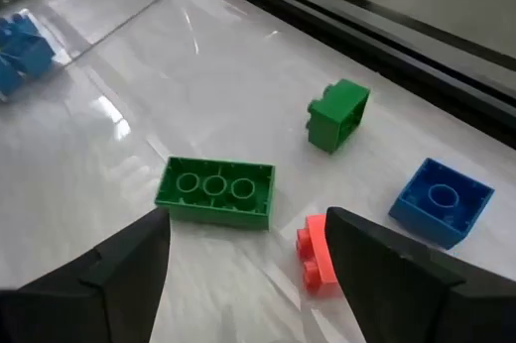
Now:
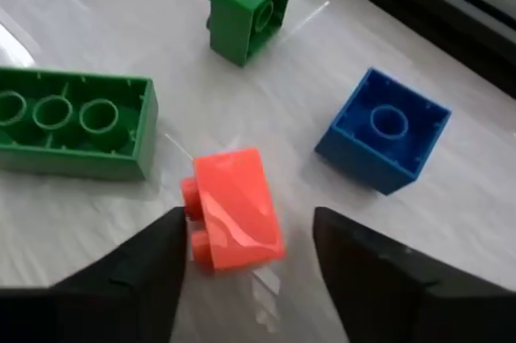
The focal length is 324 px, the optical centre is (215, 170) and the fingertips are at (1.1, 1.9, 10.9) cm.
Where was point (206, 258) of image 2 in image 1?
[316, 277]
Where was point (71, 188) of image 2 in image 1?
[219, 233]
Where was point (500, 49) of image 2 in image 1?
out of view
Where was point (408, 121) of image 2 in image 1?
[458, 195]
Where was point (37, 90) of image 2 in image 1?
[204, 171]
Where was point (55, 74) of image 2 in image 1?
[215, 162]
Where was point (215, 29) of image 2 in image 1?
[313, 130]
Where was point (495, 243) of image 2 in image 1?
out of view
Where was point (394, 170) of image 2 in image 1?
[448, 229]
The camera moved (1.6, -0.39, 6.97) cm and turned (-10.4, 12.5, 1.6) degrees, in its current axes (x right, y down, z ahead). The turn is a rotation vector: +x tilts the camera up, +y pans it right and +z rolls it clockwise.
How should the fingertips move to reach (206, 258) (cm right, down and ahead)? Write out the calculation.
Match in image 1: (316, 277)
Lens distortion: small
With the camera's turn undone = (316, 277) rotated by (10.4, -12.5, -1.6) degrees = (242, 210)
Parallax in y = 210 - 258 = -48 px
Pixels from centre = 210 - 170 = 40 px
Depth = (focal length * move down - pixels from centre * move ahead) / parallax = (324 * (-0.39) - 40 * 6.97) / (-48) = (-126.36 - 278.8) / (-48) = -405.16 / (-48) = 8.4 cm
Right of the camera = (x - centre x) * depth / focal length = (206 - 215) * 8.4 / 324 = -0.2 cm
Down from the camera = (y - centre y) * depth / focal length = (258 - 170) * 8.4 / 324 = 2.3 cm
From the fingertips = (right, down, depth) - fingertips = (-0.2, 2.3, 8.4) - (1.1, 1.9, 10.9) = (-1.3, 0.4, -2.5) cm
Between the fingers? yes
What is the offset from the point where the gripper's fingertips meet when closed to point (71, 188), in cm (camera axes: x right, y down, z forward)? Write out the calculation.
Match in image 1: (219, 233)
Lens distortion: small
With the camera's turn undone = (219, 233) rotated by (10.4, -12.5, -1.6) degrees = (149, 175)
Parallax in x = 149 - 71 = 78 px
Pixels from centre = 149 - 215 = -66 px
Depth = (focal length * move right - pixels from centre * move ahead) / parallax = (324 * 1.6 - (-66) * 6.97) / 78 = (518.4 - (-460.02)) / 78 = 978.42 / 78 = 12.5 cm
Right of the camera = (x - centre x) * depth / focal length = (71 - 215) * 12.5 / 324 = -5.6 cm
Down from the camera = (y - centre y) * depth / focal length = (188 - 170) * 12.5 / 324 = 0.7 cm
From the fingertips = (right, down, depth) - fingertips = (-5.6, 0.7, 12.5) - (1.1, 1.9, 10.9) = (-6.7, -1.2, 1.6) cm
Between the fingers? no
